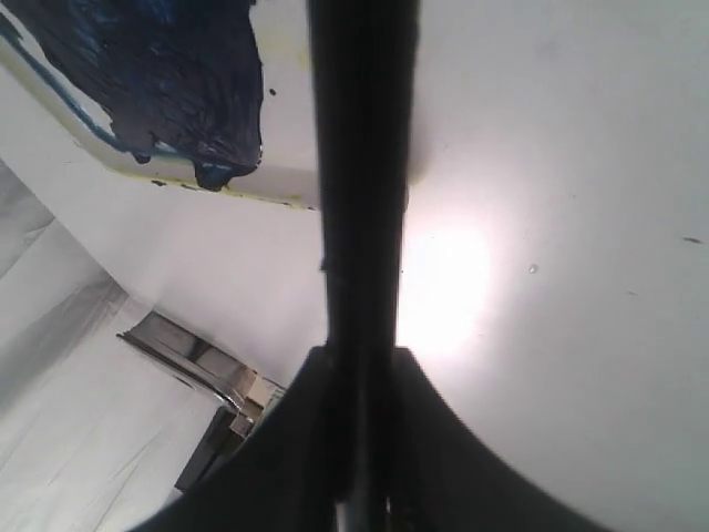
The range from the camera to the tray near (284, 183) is 26.2cm.
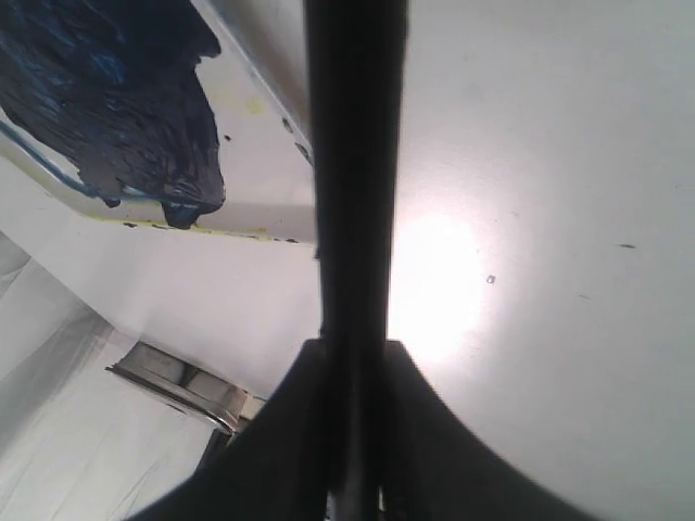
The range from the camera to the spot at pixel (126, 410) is 118.3cm.
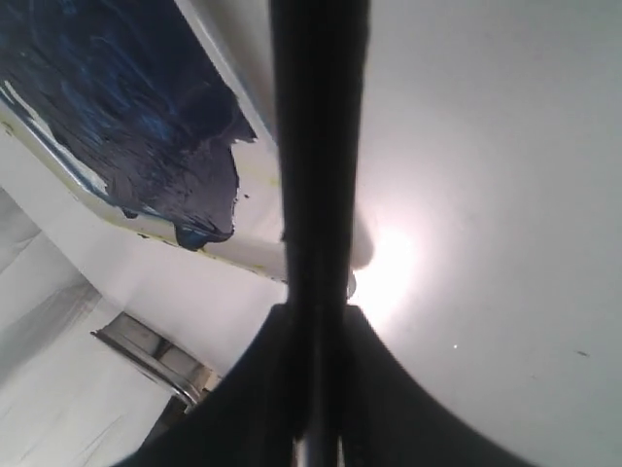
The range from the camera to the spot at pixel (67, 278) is 90.1cm.
